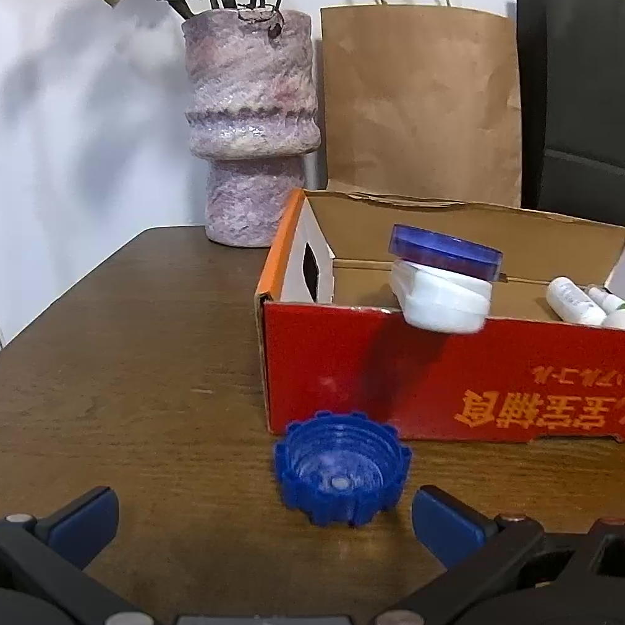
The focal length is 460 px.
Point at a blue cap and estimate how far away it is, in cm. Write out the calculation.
Position in the image: (339, 467)
Edge pixels: (276, 468), (408, 468)
Span in pixels = 408 - 276 = 132 px
Real span ≈ 5.1 cm
Distance from the camera = focal length · real span / span in pixels = 460 · 5.1 / 132 = 17.8 cm
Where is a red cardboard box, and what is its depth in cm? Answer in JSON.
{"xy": [339, 347], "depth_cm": 18.1}
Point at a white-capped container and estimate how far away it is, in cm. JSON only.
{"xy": [439, 299], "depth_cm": 12.3}
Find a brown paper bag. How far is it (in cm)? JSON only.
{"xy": [421, 85], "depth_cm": 36.5}
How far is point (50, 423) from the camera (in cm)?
23.1
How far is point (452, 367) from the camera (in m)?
0.179
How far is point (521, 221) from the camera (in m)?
0.341
